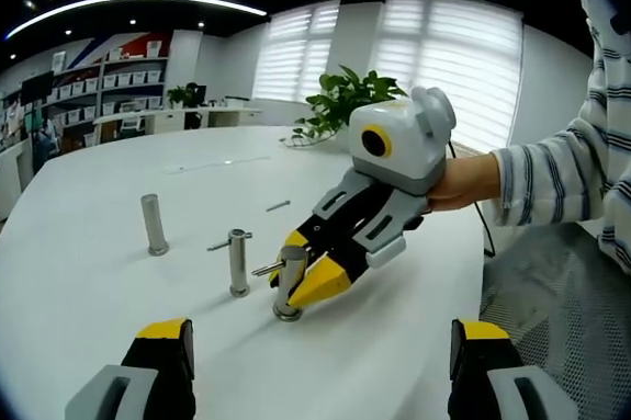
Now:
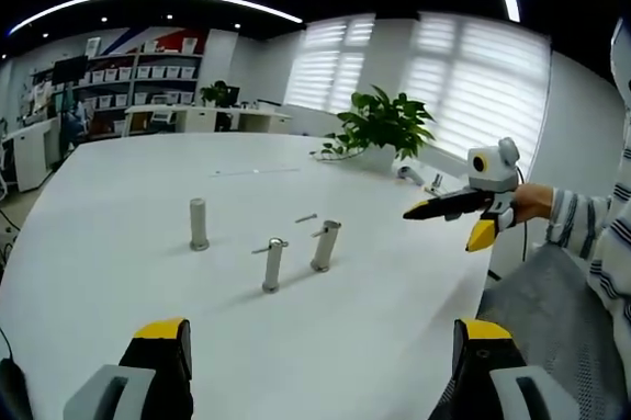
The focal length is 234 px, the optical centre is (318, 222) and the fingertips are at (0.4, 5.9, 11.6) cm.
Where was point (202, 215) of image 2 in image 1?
[156, 213]
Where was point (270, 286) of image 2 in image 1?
[239, 289]
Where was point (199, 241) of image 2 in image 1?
[157, 245]
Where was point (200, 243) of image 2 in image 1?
[158, 247]
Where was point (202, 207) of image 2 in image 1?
[154, 204]
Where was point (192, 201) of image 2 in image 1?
[144, 197]
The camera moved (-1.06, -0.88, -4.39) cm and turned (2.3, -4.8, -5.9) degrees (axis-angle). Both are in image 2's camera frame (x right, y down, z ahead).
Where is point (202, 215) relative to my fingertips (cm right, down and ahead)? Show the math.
Same point in image 1: (156, 213)
Lens distortion: too large to triangulate
Depth by eye ≈ 25.5 cm
Right of the camera ≈ -13.9 cm
Down from the camera ≈ -0.8 cm
Offset = (right, down, depth) − fingertips = (-13.9, -0.8, 25.5) − (0.4, 5.9, 11.6) = (-14.3, -6.7, 13.9) cm
Is that point where the fingertips would close? no
